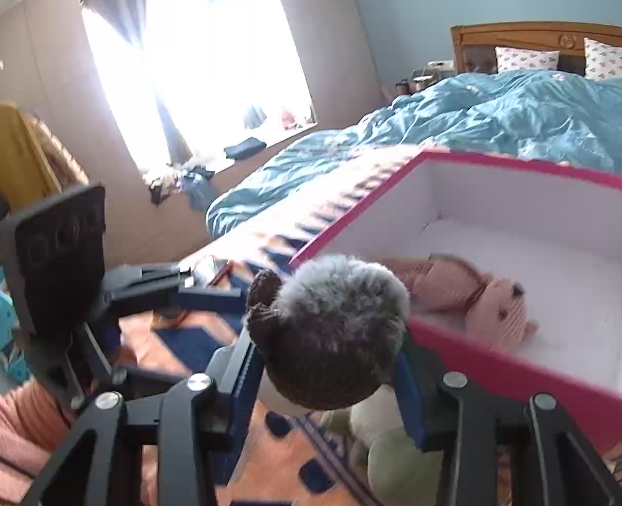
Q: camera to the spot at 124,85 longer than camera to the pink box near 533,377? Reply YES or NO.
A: YES
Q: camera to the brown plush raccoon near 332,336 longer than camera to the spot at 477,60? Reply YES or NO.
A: NO
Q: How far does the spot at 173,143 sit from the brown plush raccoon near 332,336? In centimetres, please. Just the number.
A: 243.2
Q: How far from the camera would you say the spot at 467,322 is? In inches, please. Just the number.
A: 9.4
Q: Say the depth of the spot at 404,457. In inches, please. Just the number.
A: 6.2
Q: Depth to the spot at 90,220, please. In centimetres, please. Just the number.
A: 17.4
